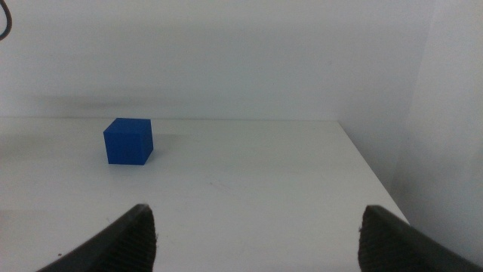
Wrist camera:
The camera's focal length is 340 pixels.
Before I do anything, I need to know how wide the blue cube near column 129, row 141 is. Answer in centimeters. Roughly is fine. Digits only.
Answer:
7
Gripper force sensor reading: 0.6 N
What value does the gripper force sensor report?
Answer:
The gripper force sensor reports 0.6 N.
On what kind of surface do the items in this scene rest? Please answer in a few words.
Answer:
A plain, flat, light-coloured surface
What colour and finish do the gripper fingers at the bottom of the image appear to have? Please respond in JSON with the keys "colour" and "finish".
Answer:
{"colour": "black", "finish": "matte"}
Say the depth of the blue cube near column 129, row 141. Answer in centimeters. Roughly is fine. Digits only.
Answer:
48
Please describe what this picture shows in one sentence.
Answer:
The picture shows a dark blue cube resting on a pale, mostly empty surface enclosed by plain light walls, with two blurred dark gripper fingers in the foreground.
